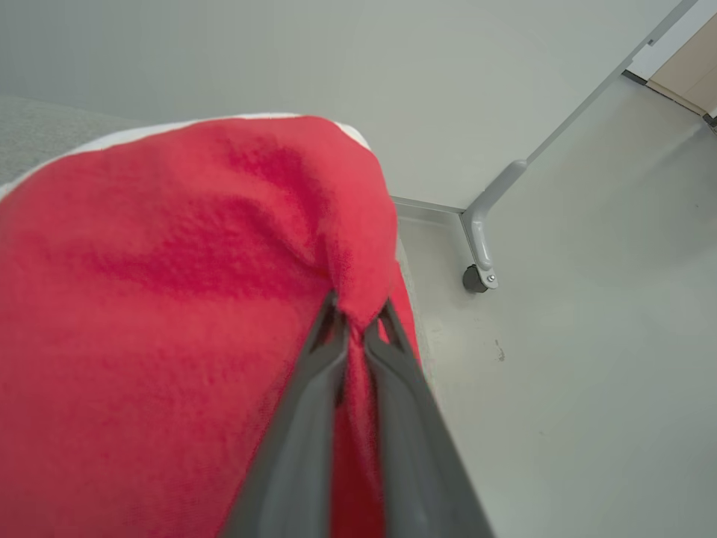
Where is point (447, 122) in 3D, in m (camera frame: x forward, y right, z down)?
(0.654, 0.157, -0.257)

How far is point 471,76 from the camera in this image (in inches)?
22.97

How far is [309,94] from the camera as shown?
1.841ft

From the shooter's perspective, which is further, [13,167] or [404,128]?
[404,128]

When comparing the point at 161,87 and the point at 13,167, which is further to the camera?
the point at 161,87

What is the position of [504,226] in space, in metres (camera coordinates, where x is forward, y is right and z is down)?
(1.006, 0.390, -0.114)

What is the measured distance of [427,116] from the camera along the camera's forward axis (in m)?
0.637

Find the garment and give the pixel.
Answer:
(124,314)

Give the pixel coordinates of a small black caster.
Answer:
(473, 279)

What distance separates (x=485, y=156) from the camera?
0.745 meters

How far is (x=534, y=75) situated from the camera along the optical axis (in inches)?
23.71

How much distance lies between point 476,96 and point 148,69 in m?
0.502

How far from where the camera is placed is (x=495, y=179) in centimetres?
81.2

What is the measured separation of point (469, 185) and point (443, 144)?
5.95 inches

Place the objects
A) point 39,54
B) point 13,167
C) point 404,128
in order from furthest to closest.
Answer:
point 404,128, point 39,54, point 13,167

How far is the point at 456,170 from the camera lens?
2.511 ft

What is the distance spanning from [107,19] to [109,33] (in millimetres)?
17

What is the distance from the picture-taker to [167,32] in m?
0.448

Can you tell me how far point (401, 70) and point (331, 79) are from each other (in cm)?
10.5
